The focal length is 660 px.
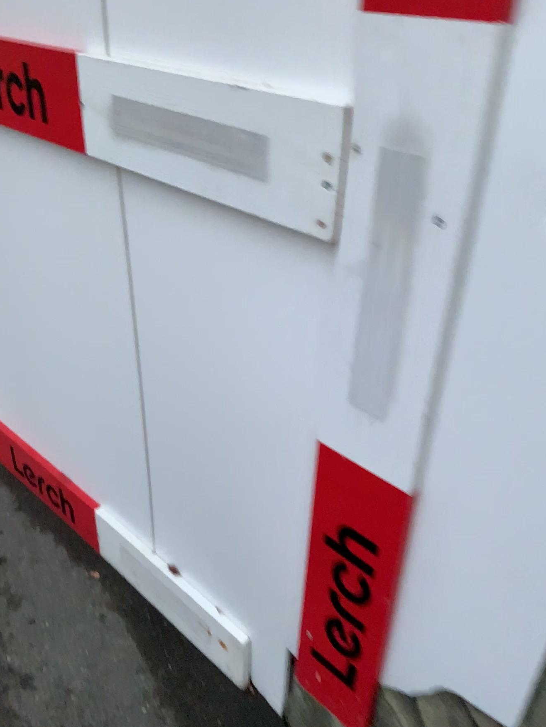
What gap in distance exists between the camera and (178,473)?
124 cm

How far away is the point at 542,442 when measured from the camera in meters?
0.66

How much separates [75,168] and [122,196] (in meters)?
0.13

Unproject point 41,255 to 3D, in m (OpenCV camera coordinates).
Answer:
(-0.46, -0.22, 1.33)

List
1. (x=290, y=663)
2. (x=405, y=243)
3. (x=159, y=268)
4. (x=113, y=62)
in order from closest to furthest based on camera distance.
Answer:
(x=405, y=243) → (x=113, y=62) → (x=159, y=268) → (x=290, y=663)

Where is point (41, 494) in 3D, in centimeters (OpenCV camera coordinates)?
(-62, 35, 178)

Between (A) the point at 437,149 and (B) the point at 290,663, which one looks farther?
(B) the point at 290,663

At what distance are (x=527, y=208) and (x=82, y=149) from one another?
70cm

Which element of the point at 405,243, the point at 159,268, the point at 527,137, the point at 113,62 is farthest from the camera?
the point at 159,268

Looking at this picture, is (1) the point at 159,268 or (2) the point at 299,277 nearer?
(2) the point at 299,277

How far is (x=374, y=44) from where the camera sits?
2.02 ft

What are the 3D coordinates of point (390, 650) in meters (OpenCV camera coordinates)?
(0.16, 0.40, 0.93)

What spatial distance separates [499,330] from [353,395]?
0.20 meters

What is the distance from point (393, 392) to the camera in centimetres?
75

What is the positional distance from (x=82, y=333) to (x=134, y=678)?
2.32 feet

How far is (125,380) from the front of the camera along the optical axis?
1.26 metres

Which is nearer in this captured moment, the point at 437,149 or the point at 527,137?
the point at 527,137

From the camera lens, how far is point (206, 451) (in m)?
1.13

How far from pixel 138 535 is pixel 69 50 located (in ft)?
3.24

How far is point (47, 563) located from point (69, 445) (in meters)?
0.30

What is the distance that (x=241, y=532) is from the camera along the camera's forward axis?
115 cm

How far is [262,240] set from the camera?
2.79 ft

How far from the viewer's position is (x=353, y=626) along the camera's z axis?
97 cm
